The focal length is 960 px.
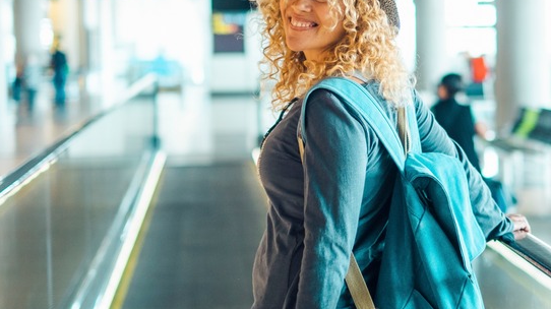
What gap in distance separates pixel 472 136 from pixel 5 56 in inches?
429

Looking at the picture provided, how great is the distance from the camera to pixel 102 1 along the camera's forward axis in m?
33.7

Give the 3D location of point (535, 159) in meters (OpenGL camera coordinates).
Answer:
(3.59, -0.06, -13.39)

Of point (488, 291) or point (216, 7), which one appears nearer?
point (488, 291)

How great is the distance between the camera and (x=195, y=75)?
35.3 meters

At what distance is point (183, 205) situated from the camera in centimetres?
1088

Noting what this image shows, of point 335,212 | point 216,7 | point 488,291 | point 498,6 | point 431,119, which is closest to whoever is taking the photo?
point 335,212

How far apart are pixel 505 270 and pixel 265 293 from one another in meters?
2.06

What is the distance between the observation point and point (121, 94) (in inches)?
1093

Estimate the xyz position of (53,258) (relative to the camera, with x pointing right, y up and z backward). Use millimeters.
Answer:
(-1232, -578, -5335)

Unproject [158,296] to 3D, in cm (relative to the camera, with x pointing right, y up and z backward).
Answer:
(-87, -105, -710)

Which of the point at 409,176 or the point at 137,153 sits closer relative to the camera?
the point at 409,176

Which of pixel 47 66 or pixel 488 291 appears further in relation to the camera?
pixel 47 66

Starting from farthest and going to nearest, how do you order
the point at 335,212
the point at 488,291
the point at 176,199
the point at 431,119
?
the point at 176,199, the point at 488,291, the point at 431,119, the point at 335,212

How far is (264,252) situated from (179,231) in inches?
305

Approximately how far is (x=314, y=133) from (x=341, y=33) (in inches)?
12.5

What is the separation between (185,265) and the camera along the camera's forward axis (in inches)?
318

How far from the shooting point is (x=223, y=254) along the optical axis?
8.44 metres

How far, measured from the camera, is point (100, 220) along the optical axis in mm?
7556

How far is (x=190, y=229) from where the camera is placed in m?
9.60

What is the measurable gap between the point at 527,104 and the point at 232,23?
17.6 m

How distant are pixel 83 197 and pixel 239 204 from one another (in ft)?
13.6

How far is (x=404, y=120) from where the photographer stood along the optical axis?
1791 mm
